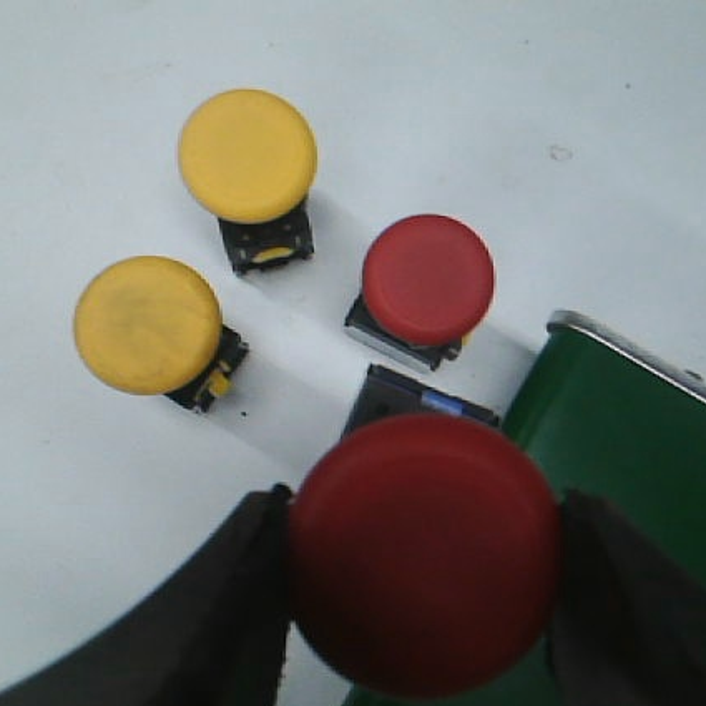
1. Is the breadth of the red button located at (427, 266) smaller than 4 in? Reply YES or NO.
YES
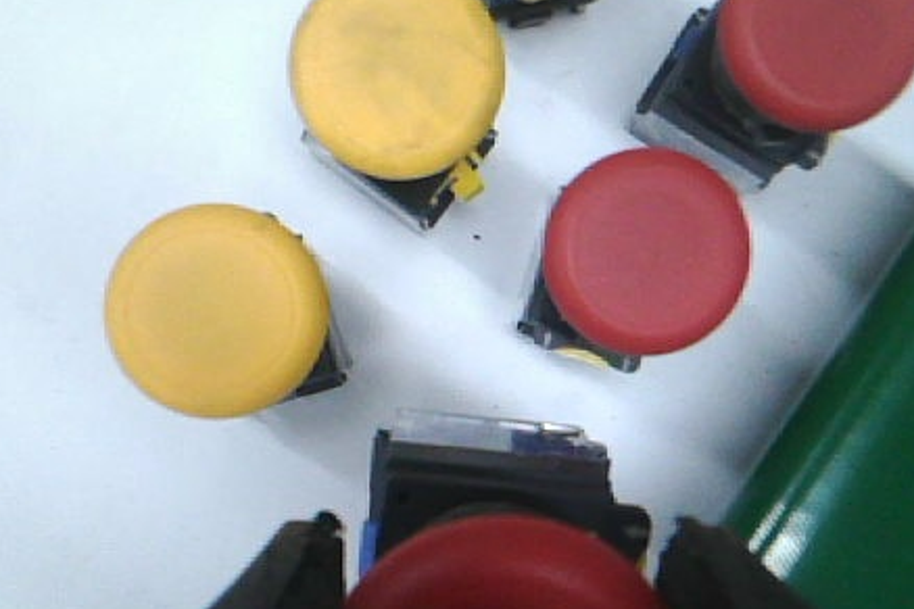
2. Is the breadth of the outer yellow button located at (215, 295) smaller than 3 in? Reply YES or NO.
YES
